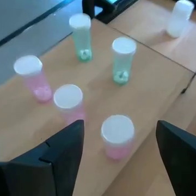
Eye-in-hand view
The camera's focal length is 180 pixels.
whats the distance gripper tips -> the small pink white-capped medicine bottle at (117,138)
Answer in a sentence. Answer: The small pink white-capped medicine bottle at (117,138) lies roughly 2.9 cm from the fingertips.
